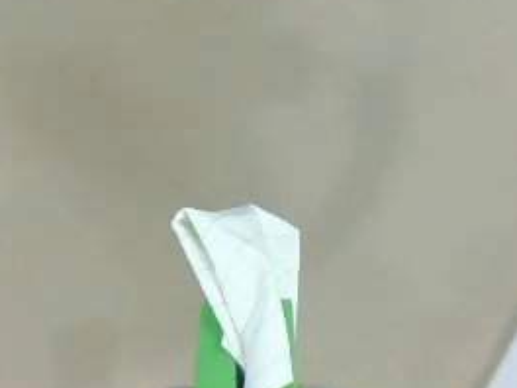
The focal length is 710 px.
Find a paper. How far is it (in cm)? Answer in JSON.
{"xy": [243, 251], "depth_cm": 12.9}
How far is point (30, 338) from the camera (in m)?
0.33
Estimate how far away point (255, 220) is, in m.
0.14
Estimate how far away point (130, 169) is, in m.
0.30
